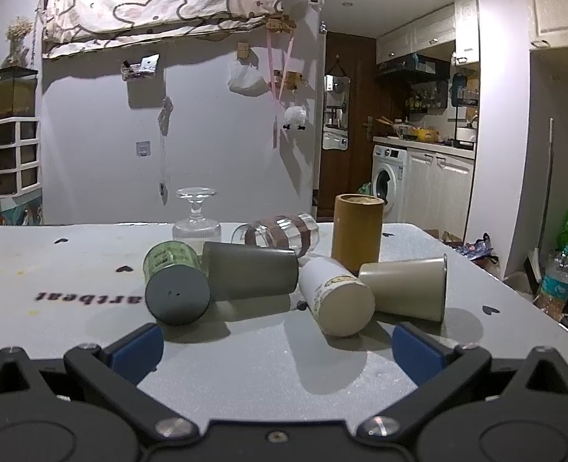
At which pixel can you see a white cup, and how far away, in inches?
column 336, row 296, 13 inches
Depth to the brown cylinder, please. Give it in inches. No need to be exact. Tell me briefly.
Approximately 18 inches.
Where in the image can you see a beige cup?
column 408, row 286
